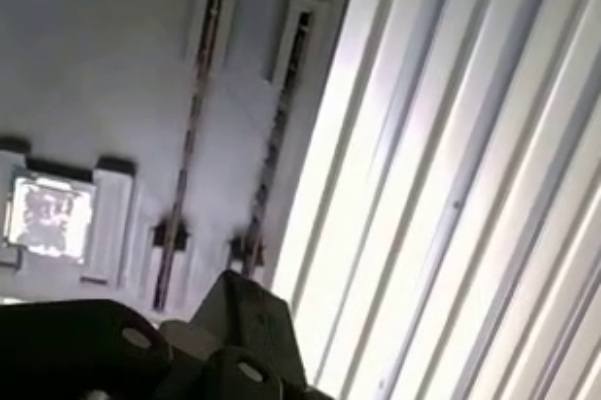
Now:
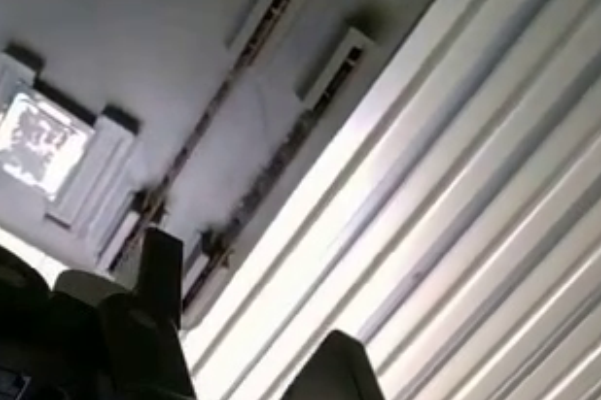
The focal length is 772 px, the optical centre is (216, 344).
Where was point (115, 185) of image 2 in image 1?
[133, 228]
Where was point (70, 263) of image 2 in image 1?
hidden
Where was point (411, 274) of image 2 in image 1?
[449, 204]
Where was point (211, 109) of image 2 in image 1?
[192, 125]
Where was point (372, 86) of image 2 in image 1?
[339, 36]
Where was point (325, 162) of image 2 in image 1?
[322, 129]
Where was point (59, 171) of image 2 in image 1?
[77, 235]
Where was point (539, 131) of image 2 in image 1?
[524, 14]
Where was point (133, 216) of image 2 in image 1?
[158, 250]
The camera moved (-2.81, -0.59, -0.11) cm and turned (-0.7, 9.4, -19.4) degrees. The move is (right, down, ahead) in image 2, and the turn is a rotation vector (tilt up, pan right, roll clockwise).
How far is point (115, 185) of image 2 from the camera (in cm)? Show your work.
Match in image 1: (133, 228)
Lens distortion: small
Without the rotation = (133, 228) rotated by (0.7, -9.4, 19.4) degrees = (50, 172)
Disparity in x = 50 − 115 = -65 px
Pixels from centre = 50 − 216 = -166 px
Depth = (focal length × move right − pixels from centre × move ahead) / disparity = (772 × (-2.81) − (-166) × (-0.11)) / (-65) = (-2169.32 − 18.26) / (-65) = -2187.58 / (-65) = 33.7 cm
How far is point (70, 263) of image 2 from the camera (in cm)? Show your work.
Match in image 1: hidden, so can't triangulate
Estimated depth ≈ 36.2 cm
